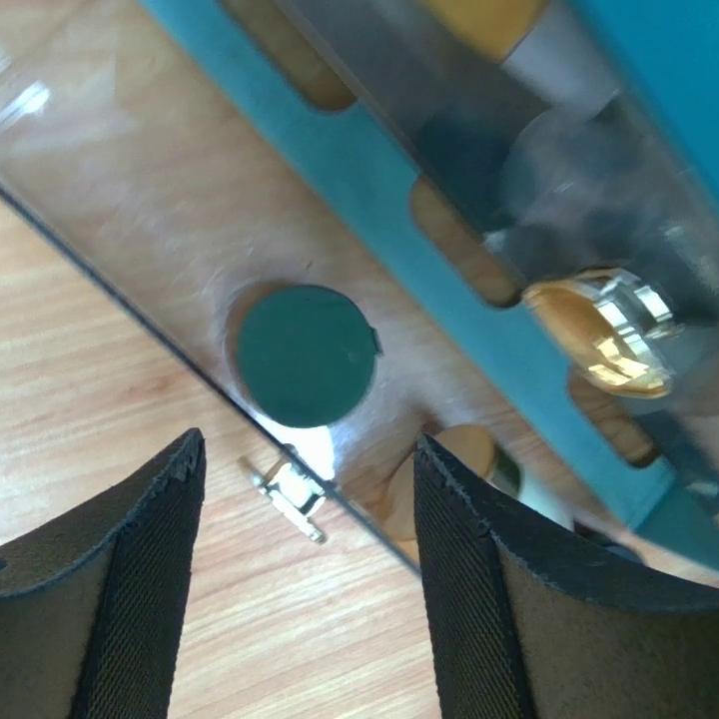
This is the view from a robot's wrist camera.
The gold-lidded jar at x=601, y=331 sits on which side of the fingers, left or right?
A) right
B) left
A
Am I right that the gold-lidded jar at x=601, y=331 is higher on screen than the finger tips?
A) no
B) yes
B
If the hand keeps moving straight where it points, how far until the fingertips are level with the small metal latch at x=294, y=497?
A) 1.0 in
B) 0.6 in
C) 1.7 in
C
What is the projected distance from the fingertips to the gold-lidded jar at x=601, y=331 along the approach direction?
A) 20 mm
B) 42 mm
A
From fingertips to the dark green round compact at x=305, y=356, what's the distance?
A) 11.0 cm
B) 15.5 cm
A
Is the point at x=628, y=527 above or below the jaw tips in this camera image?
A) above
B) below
B
